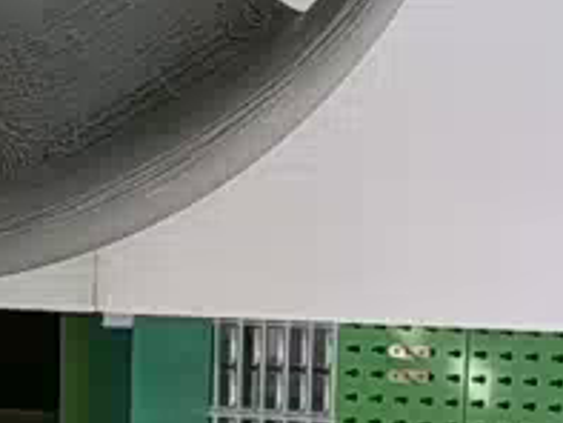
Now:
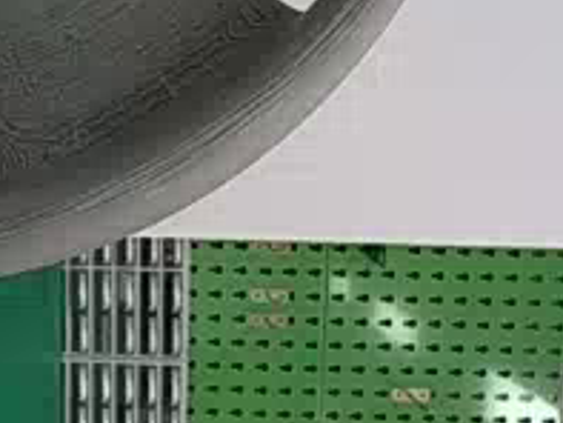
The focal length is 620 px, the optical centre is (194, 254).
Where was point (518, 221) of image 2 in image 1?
out of view
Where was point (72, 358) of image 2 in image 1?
[220, 413]
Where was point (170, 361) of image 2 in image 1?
[319, 418]
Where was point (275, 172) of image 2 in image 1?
out of view
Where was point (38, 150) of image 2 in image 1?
moved
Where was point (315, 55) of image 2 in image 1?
moved
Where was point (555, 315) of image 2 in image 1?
out of view
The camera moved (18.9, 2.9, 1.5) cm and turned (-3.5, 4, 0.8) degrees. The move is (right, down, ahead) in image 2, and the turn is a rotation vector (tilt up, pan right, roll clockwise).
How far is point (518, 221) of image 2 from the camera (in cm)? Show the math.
In image 1: out of view, so can't triangulate
Estimated depth ≈ 35.6 cm
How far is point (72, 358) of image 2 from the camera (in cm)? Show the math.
In image 1: (220, 413)
Lens distortion: small
Corrected for the turn = (220, 413) rotated by (3.5, -4, -0.8) degrees = (179, 373)
Disparity in x = 179 - 72 = 107 px
Pixels from centre = 179 - 194 = -15 px
Depth = (focal length * move right - pixels from centre * move ahead) / disparity = (620 * 18.9 - (-15) * 1.5) / 107 = (11718 - (-22.5)) / 107 = 11740.5 / 107 = 109.7 cm
